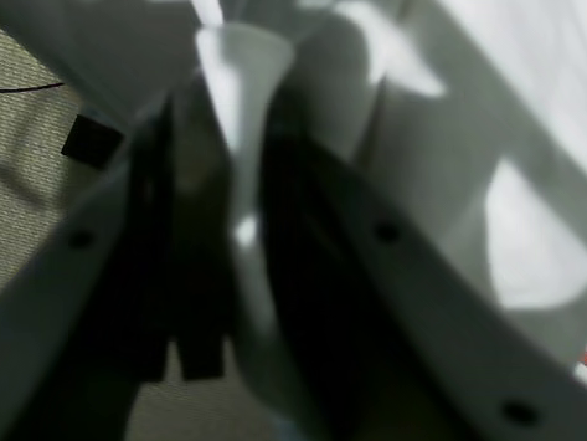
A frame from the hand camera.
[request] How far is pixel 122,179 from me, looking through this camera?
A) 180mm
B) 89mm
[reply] B
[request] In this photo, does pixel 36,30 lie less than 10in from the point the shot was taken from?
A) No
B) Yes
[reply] B
